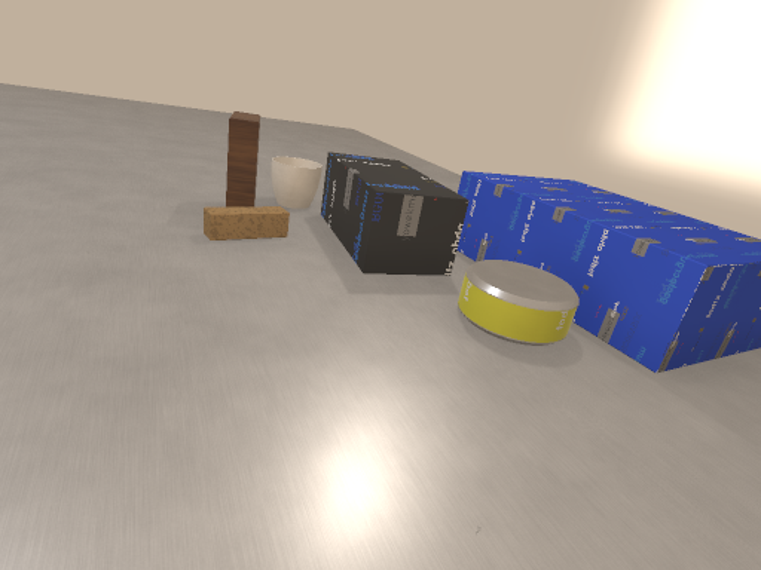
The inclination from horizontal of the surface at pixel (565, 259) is 90°.
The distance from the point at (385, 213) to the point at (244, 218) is 0.132 m.
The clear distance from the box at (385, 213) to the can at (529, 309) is 0.041 m.
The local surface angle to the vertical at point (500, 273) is 90°.
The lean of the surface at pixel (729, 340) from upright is 0°.
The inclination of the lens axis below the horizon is 23°.
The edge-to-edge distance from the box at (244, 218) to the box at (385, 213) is 0.051 m.
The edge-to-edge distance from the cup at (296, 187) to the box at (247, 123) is 0.019 m.
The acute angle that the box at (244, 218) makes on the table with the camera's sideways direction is 35°.
